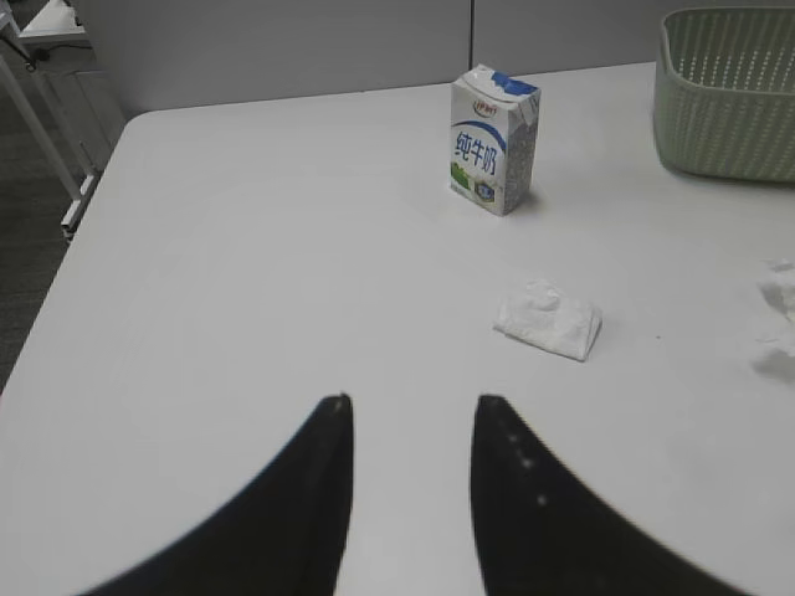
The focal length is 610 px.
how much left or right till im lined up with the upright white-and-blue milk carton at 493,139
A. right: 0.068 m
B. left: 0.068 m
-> A. right: 0.068 m
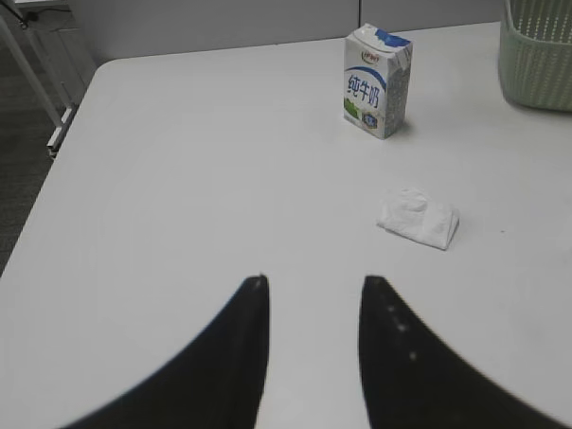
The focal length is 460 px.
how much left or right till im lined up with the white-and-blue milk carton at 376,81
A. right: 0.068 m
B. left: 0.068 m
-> A. right: 0.068 m
